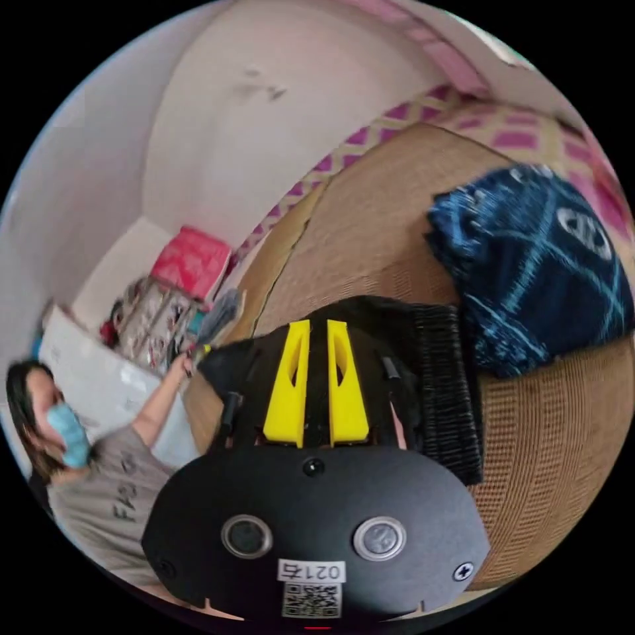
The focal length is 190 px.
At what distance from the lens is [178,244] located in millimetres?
2386

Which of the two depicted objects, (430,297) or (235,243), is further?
(235,243)

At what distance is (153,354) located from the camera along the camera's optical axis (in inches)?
92.37

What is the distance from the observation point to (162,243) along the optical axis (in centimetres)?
256.2

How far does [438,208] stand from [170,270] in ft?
10.880

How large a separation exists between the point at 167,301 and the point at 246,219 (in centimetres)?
188.0

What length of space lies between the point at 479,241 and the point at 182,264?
335.8 centimetres

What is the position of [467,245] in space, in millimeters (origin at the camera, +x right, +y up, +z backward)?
(219, 117, -218)

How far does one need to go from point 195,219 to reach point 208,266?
2.718 ft

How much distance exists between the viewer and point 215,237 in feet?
8.703

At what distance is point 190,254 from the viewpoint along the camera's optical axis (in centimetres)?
248.7

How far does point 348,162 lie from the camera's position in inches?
53.86

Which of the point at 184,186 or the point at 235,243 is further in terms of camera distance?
the point at 235,243

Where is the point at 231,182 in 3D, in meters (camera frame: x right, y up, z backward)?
(-1.094, 1.719, -1.787)

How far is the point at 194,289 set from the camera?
8.265 feet

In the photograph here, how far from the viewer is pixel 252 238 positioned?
8.358 ft

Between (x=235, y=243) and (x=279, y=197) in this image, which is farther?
(x=235, y=243)
